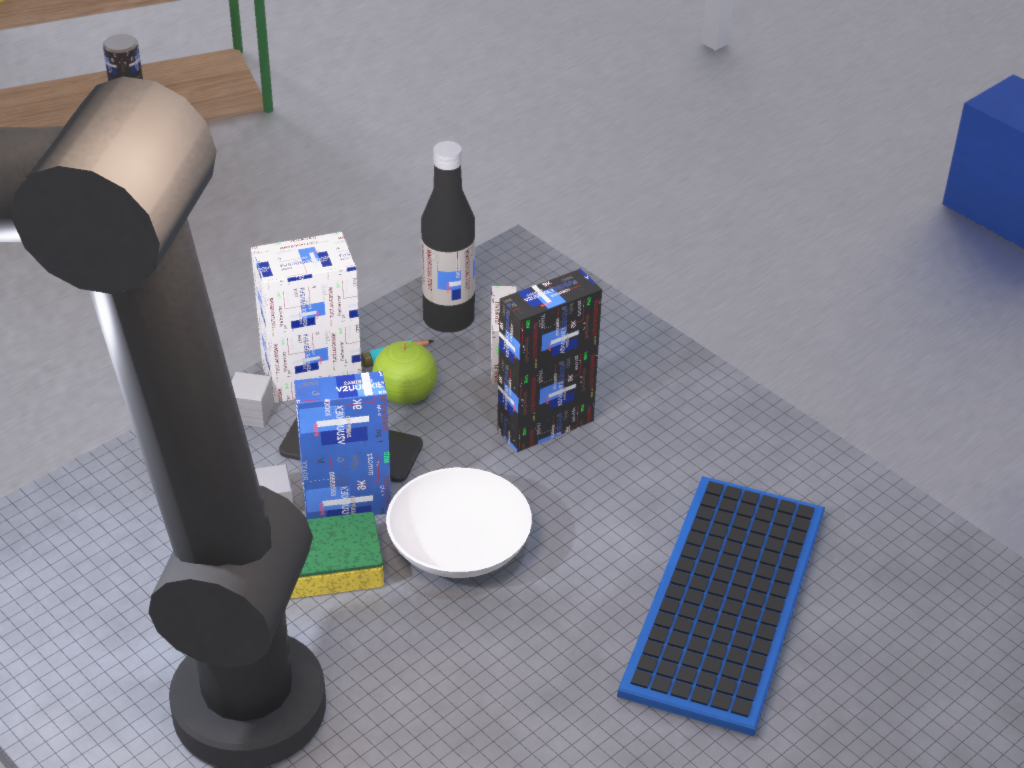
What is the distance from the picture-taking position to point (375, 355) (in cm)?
197.2

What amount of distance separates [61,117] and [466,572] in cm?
236.0

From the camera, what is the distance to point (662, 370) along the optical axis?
1.99 metres

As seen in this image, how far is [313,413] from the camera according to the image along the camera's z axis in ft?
5.58

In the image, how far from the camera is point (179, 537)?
4.673 feet

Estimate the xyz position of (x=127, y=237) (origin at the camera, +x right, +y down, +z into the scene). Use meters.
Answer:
(-0.261, -0.099, 1.200)

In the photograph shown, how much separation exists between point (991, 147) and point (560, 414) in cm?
183.7

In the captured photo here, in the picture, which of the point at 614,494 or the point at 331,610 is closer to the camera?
the point at 331,610

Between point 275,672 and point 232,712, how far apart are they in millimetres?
57

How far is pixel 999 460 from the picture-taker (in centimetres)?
302.2

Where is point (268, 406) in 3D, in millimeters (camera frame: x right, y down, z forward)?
(-263, 24, 1909)

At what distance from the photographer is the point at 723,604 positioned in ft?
5.60

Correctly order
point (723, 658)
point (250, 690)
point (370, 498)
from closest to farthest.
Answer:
point (250, 690)
point (723, 658)
point (370, 498)

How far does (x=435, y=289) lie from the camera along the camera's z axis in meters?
1.99

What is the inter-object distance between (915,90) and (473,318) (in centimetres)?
216.6

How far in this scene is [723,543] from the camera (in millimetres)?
1766

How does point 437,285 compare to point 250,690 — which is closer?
point 250,690
